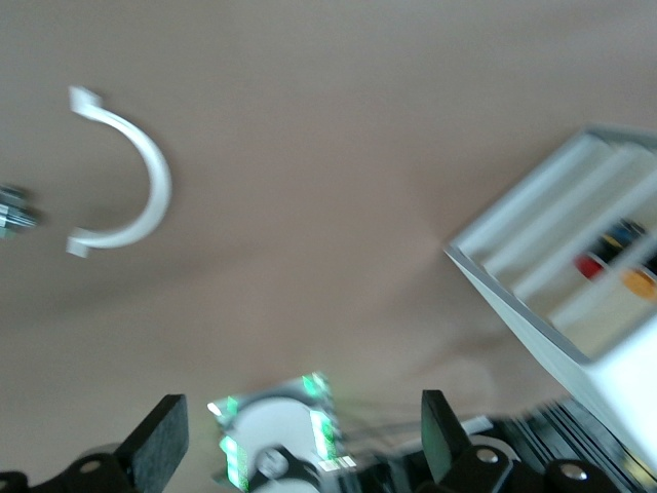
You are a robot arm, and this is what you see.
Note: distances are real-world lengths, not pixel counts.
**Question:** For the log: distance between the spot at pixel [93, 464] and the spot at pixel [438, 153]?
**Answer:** approximately 527 millimeters

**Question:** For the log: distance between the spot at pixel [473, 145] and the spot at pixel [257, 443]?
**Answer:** approximately 559 millimeters

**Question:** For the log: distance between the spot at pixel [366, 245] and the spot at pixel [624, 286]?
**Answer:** approximately 311 millimeters

